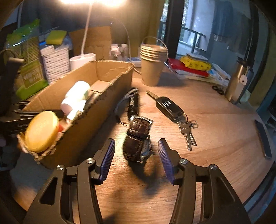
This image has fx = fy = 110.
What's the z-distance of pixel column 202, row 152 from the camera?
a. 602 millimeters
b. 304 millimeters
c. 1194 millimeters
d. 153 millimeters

d

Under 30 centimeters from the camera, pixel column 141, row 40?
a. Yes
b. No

b

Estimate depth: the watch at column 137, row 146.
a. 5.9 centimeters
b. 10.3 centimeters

b

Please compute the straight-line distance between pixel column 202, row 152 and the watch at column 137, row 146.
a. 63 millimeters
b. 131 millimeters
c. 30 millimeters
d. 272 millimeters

b

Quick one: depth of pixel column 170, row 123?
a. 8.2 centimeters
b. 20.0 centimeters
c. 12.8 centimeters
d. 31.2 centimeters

b

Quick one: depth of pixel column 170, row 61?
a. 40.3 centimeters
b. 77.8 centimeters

a

